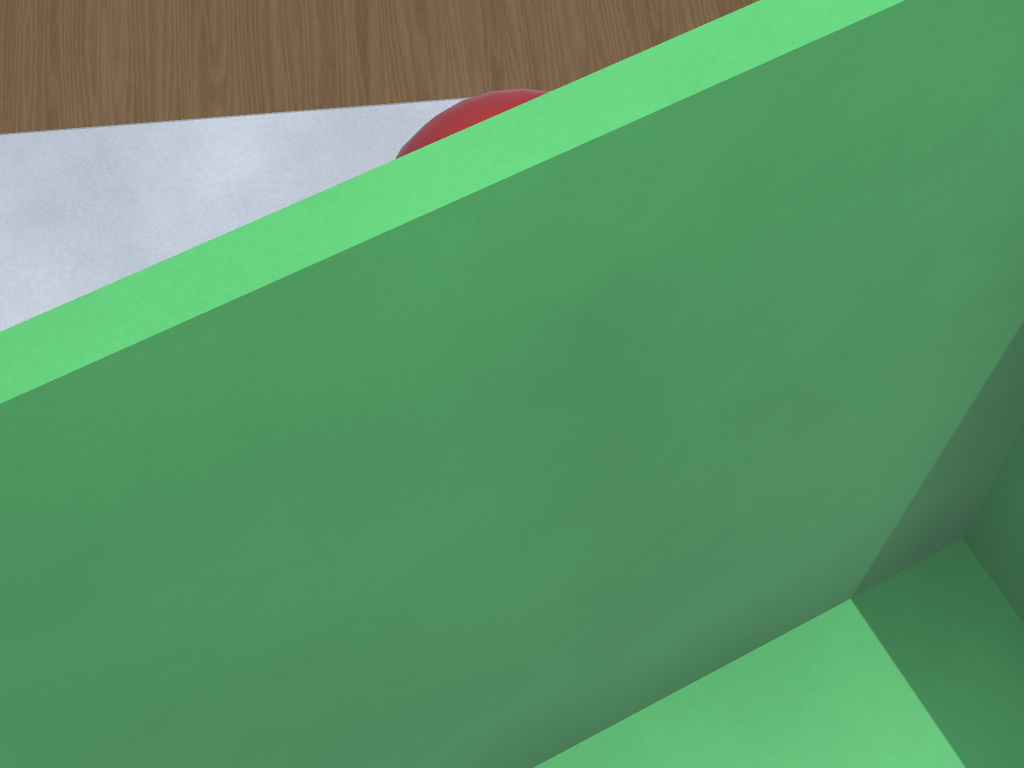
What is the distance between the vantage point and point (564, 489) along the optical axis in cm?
28.3

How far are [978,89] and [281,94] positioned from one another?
112.9cm

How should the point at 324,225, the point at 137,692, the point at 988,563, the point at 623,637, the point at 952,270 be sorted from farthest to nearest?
the point at 988,563, the point at 623,637, the point at 952,270, the point at 137,692, the point at 324,225

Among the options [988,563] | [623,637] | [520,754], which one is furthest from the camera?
[988,563]

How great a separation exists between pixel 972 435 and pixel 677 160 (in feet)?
0.54

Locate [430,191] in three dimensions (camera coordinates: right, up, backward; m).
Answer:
(-0.009, 0.021, -0.203)

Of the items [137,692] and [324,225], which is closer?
[324,225]

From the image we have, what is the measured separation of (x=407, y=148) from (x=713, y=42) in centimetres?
20.8

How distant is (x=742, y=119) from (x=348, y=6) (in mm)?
1192

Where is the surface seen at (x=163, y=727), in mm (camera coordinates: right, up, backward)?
(-51, -50, -279)

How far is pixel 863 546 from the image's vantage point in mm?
387

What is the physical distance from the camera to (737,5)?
4.532 ft

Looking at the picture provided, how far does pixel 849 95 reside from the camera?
0.23 m

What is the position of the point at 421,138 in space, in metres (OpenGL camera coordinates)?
(-0.020, 0.053, -0.414)

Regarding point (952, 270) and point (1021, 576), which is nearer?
point (952, 270)

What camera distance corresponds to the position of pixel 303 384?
0.715ft

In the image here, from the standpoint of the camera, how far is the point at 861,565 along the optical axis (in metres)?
0.40

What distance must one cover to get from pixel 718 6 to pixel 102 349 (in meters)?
1.23

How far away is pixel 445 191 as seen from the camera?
0.20m

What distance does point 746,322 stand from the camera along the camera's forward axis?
10.51 inches

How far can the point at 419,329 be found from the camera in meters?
0.22

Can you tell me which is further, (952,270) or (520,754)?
(520,754)

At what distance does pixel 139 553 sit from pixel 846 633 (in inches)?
8.56
